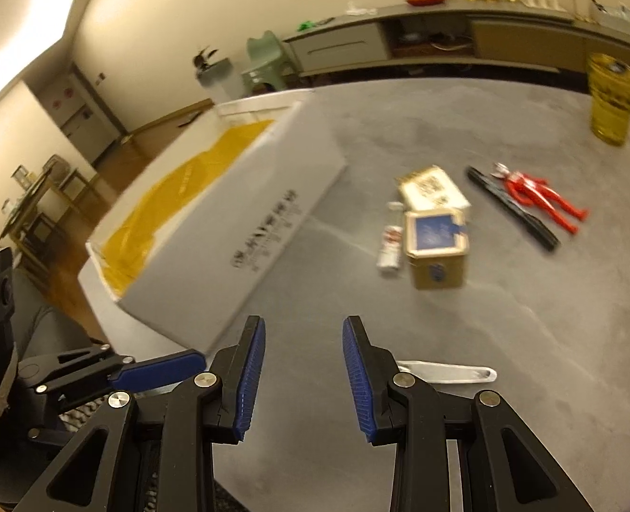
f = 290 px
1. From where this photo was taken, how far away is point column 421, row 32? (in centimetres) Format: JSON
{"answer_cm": 124.8}
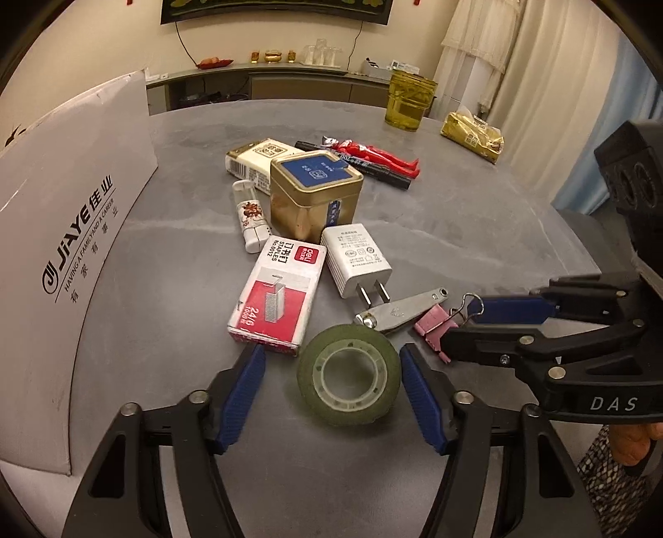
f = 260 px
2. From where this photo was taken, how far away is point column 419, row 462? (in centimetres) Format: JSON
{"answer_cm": 10.0}
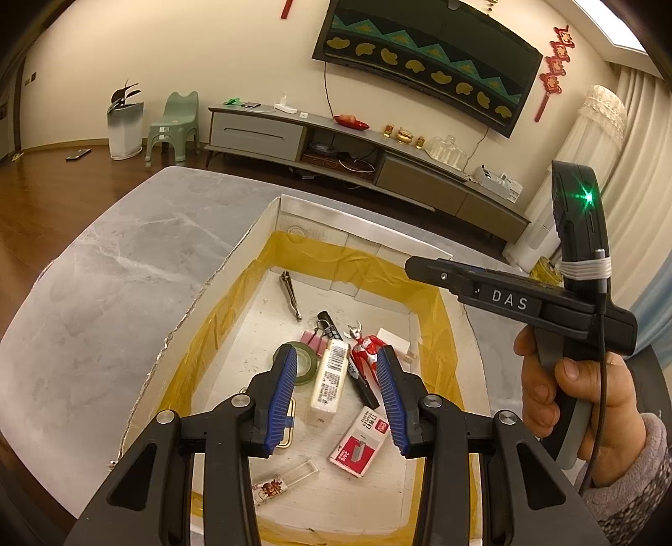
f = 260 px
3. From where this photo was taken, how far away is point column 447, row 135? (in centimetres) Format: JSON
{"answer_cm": 147.8}
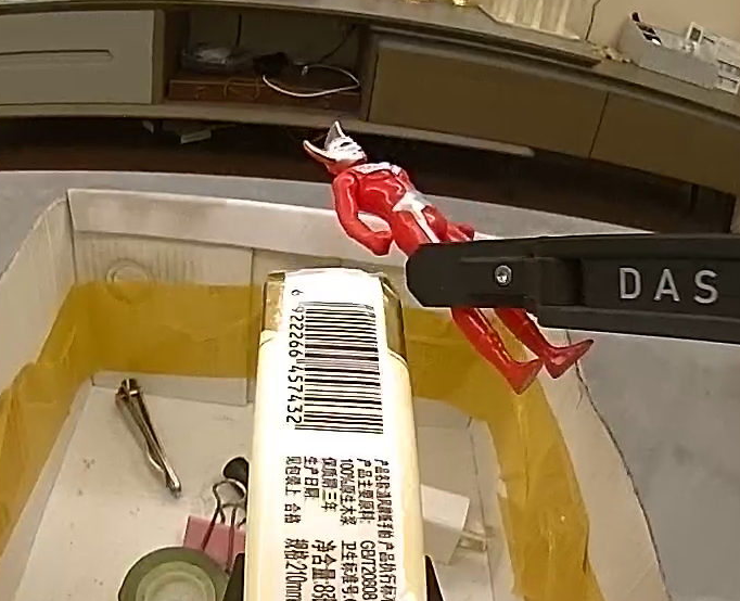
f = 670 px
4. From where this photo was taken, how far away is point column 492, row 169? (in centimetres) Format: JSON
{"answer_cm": 177.1}
